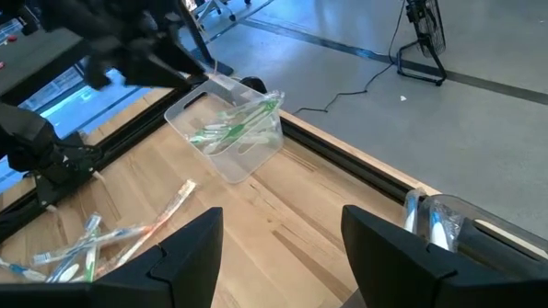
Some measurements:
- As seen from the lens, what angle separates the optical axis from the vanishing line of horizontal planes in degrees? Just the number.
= 45
